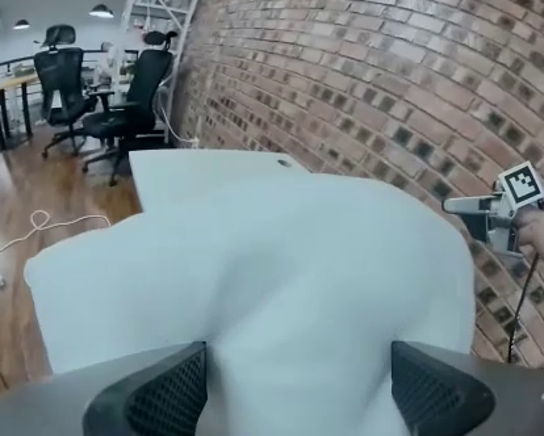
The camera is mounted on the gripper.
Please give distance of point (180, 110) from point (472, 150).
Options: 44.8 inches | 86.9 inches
86.9 inches
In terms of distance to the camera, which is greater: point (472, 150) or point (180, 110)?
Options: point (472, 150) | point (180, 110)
point (180, 110)
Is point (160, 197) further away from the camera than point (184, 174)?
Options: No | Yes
No
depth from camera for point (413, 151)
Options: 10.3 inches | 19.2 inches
19.2 inches
